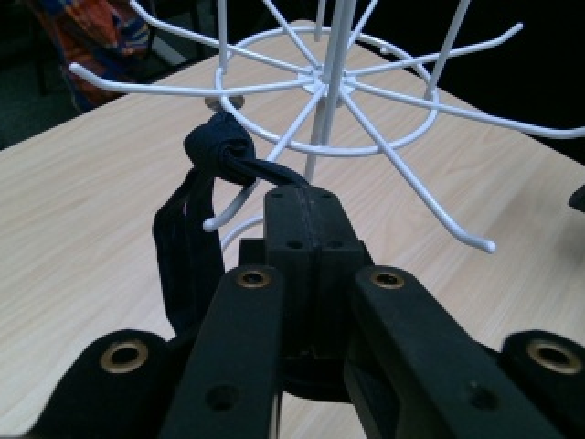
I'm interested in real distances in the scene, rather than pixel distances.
A straight line from the spot at pixel [324, 275] to the spot at pixel [563, 192] would be 488 millimeters long.
Comparing the spot at pixel [490, 185] with the spot at pixel [384, 277], the nearer to the camera is the spot at pixel [384, 277].
Measured from the camera, the spot at pixel [35, 117] is 1330 millimeters away.
Comparing the spot at pixel [15, 150] with the spot at pixel [132, 97], the object at greater depth is the spot at pixel [132, 97].
The 3D distance between the spot at pixel [384, 277] and the spot at pixel [490, 185] comes to 433 millimeters.
The camera is separated from the spot at pixel [324, 275] by 88 millimeters.
